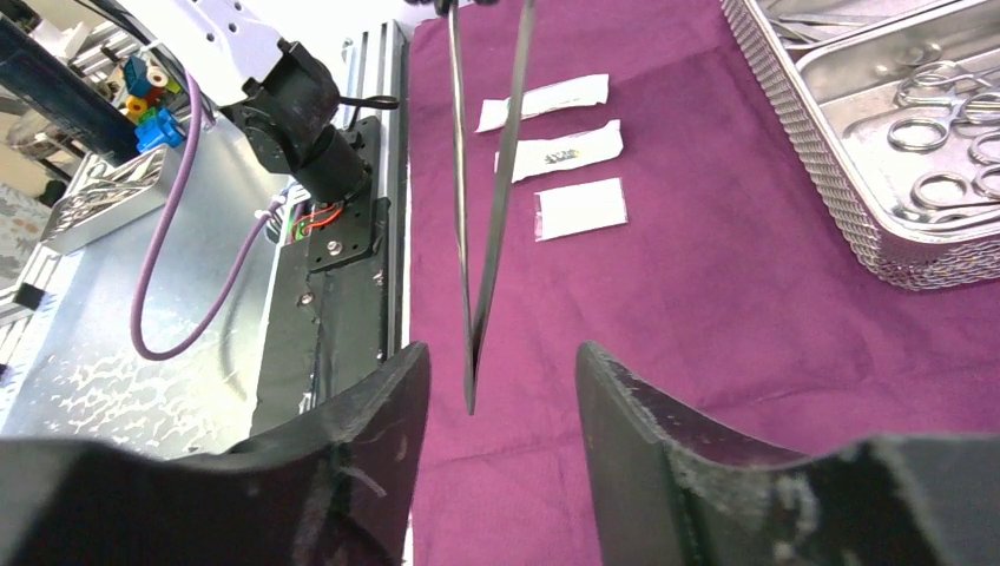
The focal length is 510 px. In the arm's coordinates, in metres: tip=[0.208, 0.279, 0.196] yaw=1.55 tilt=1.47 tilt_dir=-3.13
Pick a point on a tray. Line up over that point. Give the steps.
Tray: at (918, 258)
Going straight down, the gripper lands at: (616, 487)
Error right in the picture: about 0.173 m
Error up in the picture: about 0.087 m
Picture right, in the arm's axes = (cos(yaw), sin(yaw)) = (cos(1.55), sin(1.55)) = (0.021, 1.000)
Picture up, in the arm's axes = (-sin(yaw), cos(yaw)) = (-1.000, 0.021)
Move = error right * picture right + error up * picture up = 0.173 * (0.021, 1.000) + 0.087 * (-1.000, 0.021) = (-0.083, 0.175) m
Goal = tip + move = (0.208, 0.279) + (-0.083, 0.175) = (0.125, 0.454) m
Distance to move = sqrt((-0.083)^2 + 0.175^2) = 0.194 m
Already lined up (within 0.02 m)? 0.194 >= 0.02, so no
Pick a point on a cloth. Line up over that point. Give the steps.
Cloth: at (723, 294)
Going straight down, the gripper lands at: (616, 487)
Error right in the picture: about 0.084 m
Error up in the picture: about 0.113 m
Picture right, in the arm's axes = (cos(yaw), sin(yaw)) = (cos(1.55), sin(1.55)) = (0.021, 1.000)
Picture up, in the arm's axes = (-sin(yaw), cos(yaw)) = (-1.000, 0.021)
Move = error right * picture right + error up * picture up = 0.084 * (0.021, 1.000) + 0.113 * (-1.000, 0.021) = (-0.111, 0.086) m
Goal = tip + move = (0.208, 0.279) + (-0.111, 0.086) = (0.097, 0.365) m
Distance to move = sqrt((-0.111)^2 + 0.086^2) = 0.140 m
Already lined up (within 0.02 m)? 0.140 >= 0.02, so no
